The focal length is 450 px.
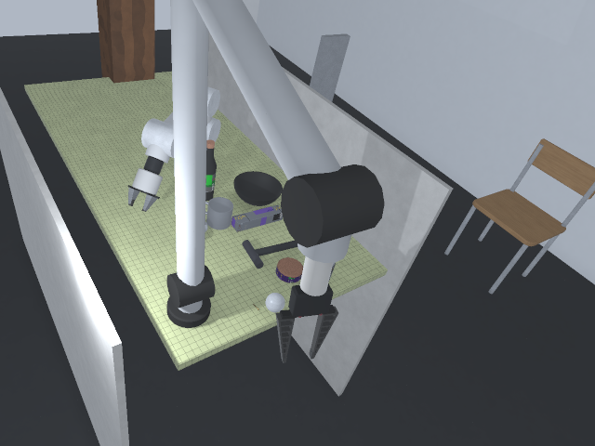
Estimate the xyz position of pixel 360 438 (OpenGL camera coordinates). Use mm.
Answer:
(281, -975, -2053)

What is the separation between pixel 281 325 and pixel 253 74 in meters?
0.375

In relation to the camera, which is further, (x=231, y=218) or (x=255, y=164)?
(x=255, y=164)

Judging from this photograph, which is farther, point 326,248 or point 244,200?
point 244,200

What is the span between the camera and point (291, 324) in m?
0.695

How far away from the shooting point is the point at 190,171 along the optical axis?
3.108ft

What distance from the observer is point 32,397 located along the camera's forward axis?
1.842 metres

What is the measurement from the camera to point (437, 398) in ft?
7.568

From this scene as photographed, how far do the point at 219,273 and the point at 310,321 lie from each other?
0.951 metres

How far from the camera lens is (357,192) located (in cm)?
56.0

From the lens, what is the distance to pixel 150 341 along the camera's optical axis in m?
2.174

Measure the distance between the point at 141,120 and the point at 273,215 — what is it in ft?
2.748

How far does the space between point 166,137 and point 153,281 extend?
43.9 centimetres

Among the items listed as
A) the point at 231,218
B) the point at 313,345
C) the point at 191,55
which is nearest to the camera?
the point at 313,345

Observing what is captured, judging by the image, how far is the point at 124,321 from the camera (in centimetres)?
222.3

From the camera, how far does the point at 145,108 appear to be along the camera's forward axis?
204.0 cm

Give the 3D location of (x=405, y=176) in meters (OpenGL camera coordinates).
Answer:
(0.357, 0.156, -1.516)
